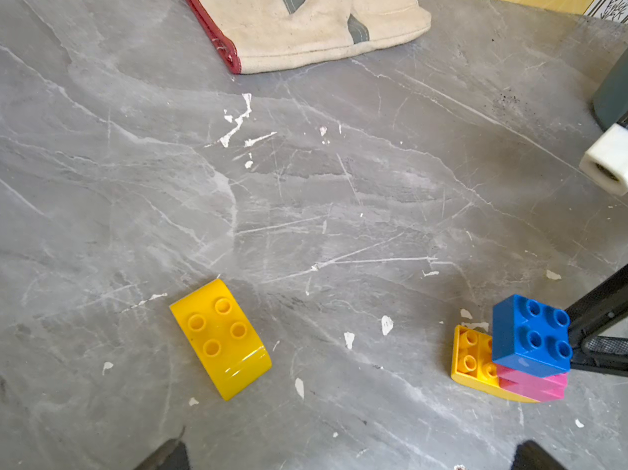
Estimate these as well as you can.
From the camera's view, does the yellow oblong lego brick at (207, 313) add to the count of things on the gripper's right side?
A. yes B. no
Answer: B.
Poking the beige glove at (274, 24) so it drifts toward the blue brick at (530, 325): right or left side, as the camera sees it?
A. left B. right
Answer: A.
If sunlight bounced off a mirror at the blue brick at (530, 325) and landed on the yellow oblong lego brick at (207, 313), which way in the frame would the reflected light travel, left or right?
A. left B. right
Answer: A.
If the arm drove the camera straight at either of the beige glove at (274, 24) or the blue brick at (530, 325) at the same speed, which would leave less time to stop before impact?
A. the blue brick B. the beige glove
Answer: A.
